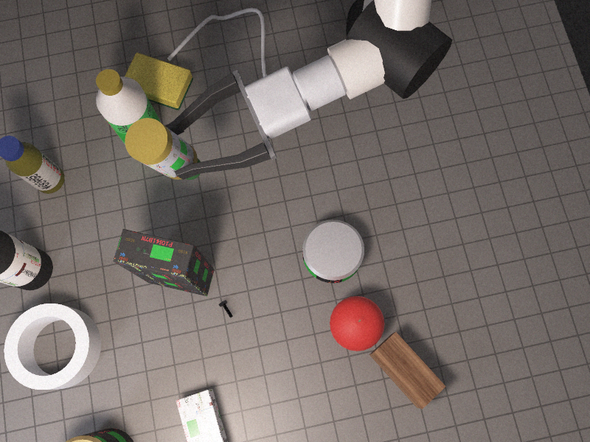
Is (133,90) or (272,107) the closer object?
(272,107)

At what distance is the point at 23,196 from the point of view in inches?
34.67

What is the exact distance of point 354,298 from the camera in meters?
0.785

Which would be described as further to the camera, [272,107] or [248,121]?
[248,121]

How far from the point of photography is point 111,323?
832 millimetres

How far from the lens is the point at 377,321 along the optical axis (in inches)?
30.27

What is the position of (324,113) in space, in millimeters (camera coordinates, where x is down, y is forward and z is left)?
(-162, 907, -44)

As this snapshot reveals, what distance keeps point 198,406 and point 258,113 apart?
382 mm

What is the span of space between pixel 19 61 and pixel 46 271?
13.65 inches

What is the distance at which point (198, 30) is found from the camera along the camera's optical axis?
0.942 m

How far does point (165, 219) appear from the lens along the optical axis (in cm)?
86.9

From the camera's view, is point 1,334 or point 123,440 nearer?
point 123,440

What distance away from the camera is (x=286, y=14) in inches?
37.45

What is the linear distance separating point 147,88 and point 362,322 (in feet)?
1.530

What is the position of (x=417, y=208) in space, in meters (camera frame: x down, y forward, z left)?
(-0.019, 0.868, -0.177)

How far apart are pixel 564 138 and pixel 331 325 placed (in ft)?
1.480

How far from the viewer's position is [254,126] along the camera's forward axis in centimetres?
90.4
